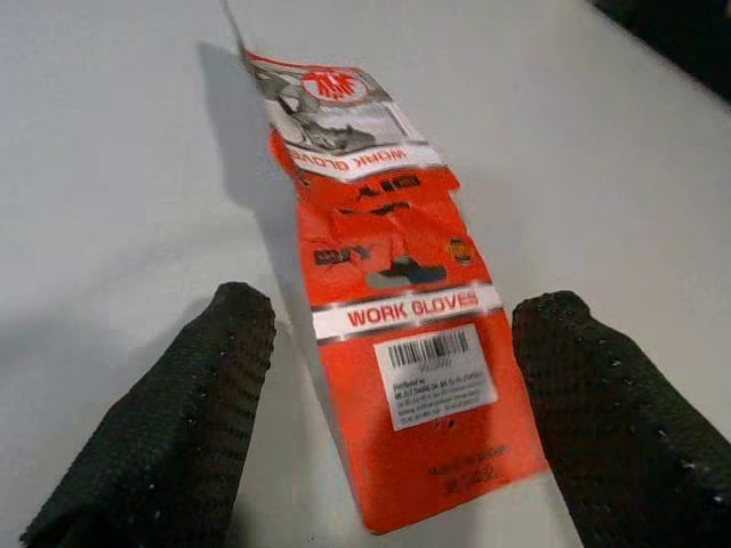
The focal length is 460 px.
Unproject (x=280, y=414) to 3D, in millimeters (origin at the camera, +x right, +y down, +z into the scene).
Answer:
(-18, 31, 99)

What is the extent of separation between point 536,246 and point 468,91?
75mm

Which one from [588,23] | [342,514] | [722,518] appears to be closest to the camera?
[722,518]

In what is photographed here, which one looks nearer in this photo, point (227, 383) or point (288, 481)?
point (227, 383)

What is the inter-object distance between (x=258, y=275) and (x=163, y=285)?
22mm

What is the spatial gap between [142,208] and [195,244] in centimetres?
1.7

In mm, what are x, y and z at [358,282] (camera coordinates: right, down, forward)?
(-1, 3, 109)

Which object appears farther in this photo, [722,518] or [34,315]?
[34,315]

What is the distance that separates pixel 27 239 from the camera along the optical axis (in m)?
0.106

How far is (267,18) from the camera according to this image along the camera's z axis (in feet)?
0.560

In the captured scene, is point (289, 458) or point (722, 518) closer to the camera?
point (722, 518)

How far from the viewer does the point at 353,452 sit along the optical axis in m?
0.094

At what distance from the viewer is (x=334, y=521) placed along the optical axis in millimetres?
90

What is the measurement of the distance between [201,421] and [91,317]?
0.054 metres

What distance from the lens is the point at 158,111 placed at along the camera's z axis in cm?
13.5

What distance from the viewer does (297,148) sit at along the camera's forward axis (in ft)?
0.411

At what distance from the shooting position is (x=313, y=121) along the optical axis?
0.451 feet

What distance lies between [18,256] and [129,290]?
2.5 centimetres

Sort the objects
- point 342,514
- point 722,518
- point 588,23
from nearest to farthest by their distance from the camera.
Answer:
point 722,518 → point 342,514 → point 588,23

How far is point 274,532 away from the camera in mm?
87

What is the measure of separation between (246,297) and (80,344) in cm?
3.9

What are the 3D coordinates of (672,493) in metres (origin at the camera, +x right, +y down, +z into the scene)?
(0.039, 0.028, 0.058)

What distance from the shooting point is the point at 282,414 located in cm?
9.9
